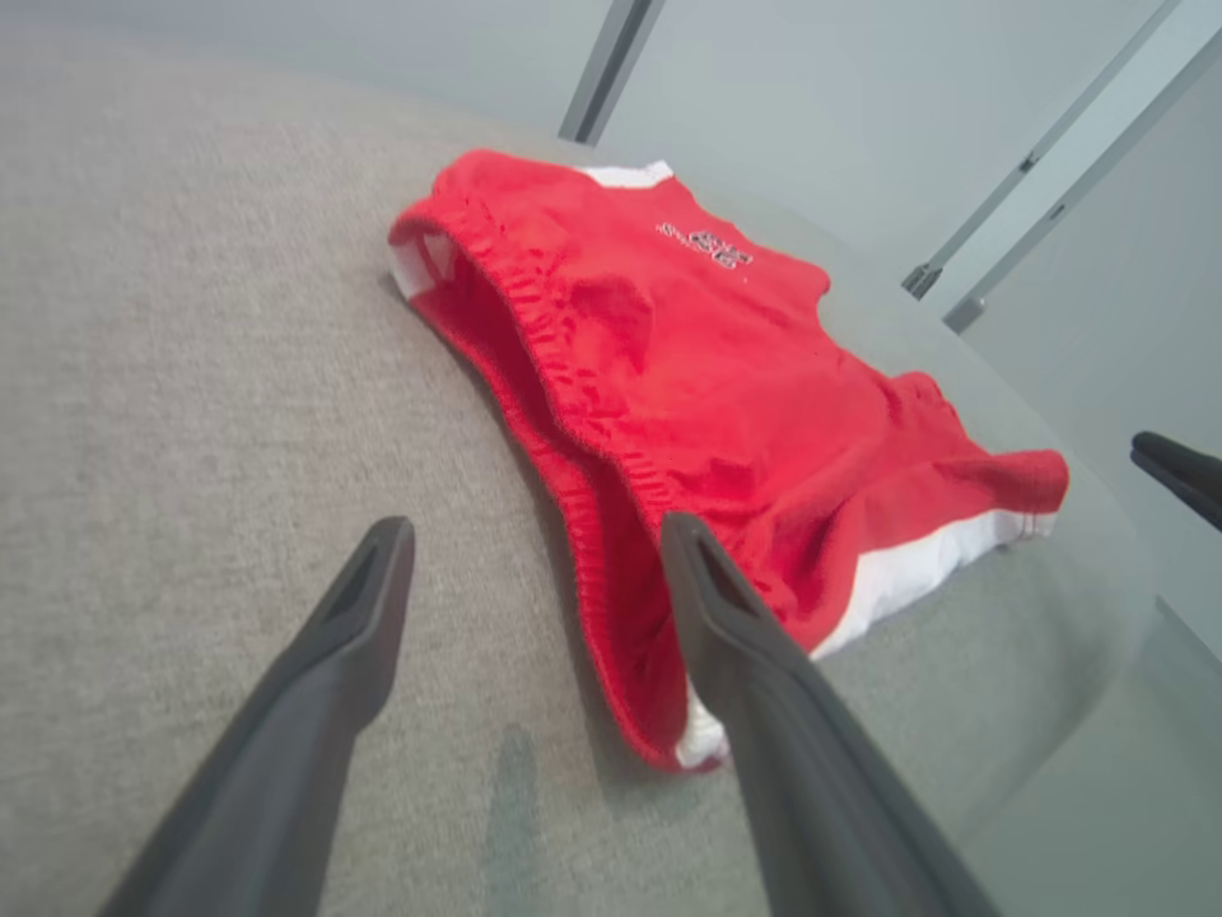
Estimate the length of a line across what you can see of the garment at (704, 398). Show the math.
True span ≈ 23.9 cm
Opposite edges: (542, 163), (864, 629)
Span in the image = sqrt((864 - 542)^2 + (629 - 163)^2) = 566 px
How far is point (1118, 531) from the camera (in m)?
0.436
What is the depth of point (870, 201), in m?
1.097
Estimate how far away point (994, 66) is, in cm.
93.9
